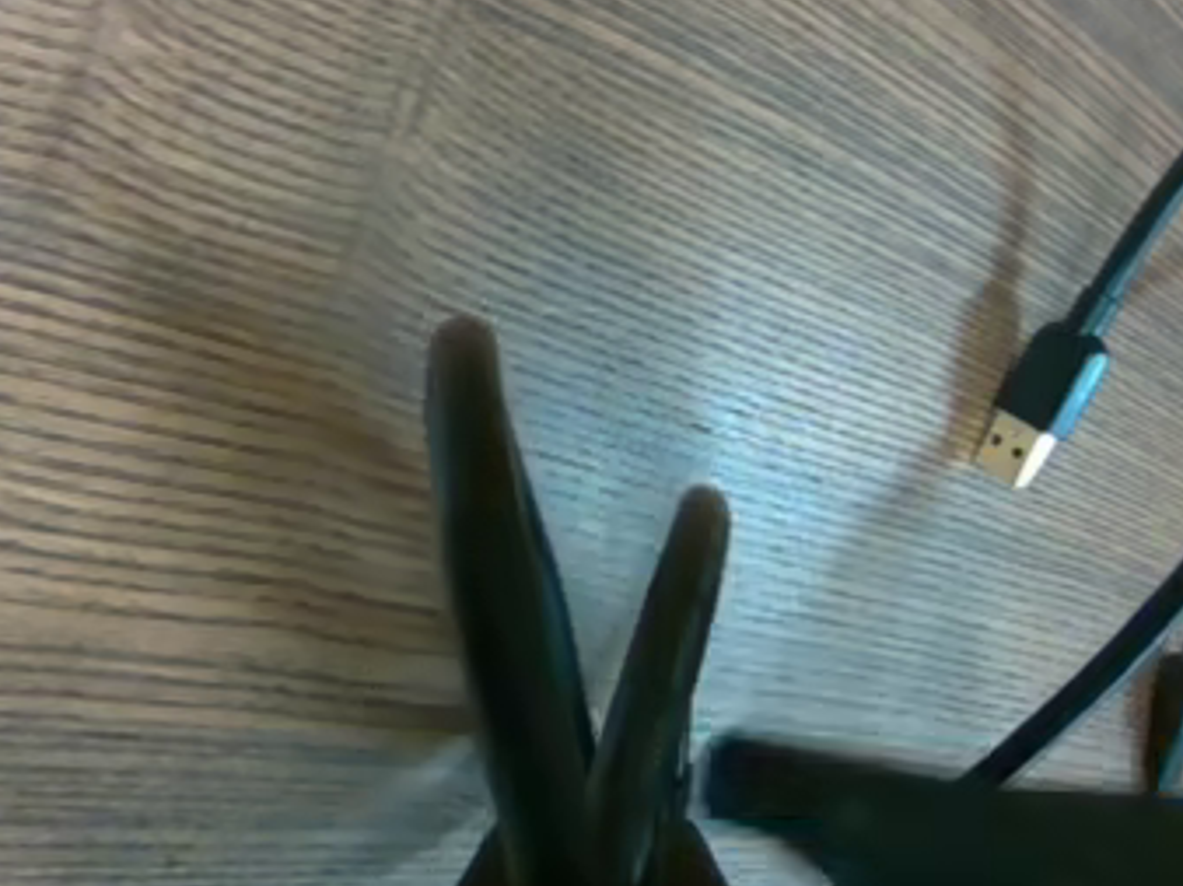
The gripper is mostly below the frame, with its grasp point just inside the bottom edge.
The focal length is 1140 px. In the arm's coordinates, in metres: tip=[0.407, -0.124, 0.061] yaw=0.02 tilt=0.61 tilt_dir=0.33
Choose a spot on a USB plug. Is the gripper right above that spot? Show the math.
USB plug: at (1037, 418)
Where the gripper would land: (294, 591)
Offset right in the image: about 0.150 m
Offset up in the image: about 0.007 m
Image right, in the arm's axes = (cos(yaw), sin(yaw)) = (cos(0.02), sin(0.02)) = (1.000, 0.020)
Image up, in the arm's axes = (-sin(yaw), cos(yaw)) = (-0.020, 1.000)
Move = offset right * image right + offset up * image up = 0.150 * (1.000, 0.020) + 0.007 * (-0.020, 1.000) = (0.150, 0.010) m
Goal = tip + move = (0.407, -0.124) + (0.150, 0.010) = (0.557, -0.114) m
Length of the move = sqrt(0.150^2 + 0.010^2) = 0.150 m
Lined up (within 0.02 m)? 0.150 >= 0.02, so no
